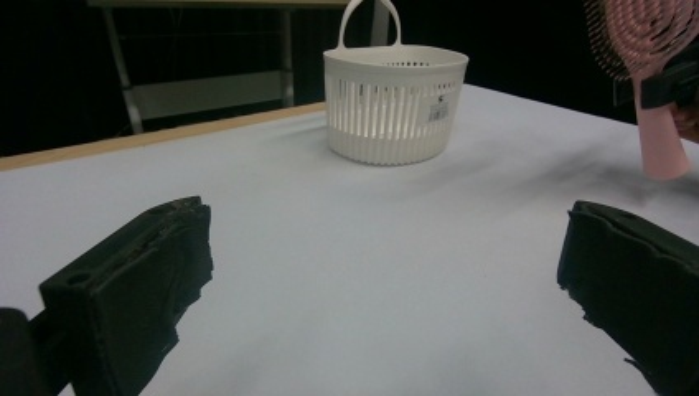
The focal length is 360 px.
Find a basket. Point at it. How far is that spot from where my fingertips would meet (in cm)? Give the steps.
Where the fingertips would meet: pixel (379, 222), depth ≈ 11.4 cm
Basket: pixel (394, 84), depth ≈ 32.5 cm
Ahead = object depth - fingertip depth = 32.5 - 11.4 = 21.1 cm
Right of the fingertips ≈ 3.2 cm
Down from the fingertips ≈ -11.1 cm
Total distance = sqrt(ahead^2 + right^2 + down^2) = sqrt(21.1^2 + 3.2^2 + (-11.1)^2) = 24.1 cm
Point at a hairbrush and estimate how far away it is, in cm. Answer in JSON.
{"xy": [642, 32], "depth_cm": 25.1}
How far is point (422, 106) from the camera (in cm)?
34.3
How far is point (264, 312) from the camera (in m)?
0.20
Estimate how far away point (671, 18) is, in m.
0.24
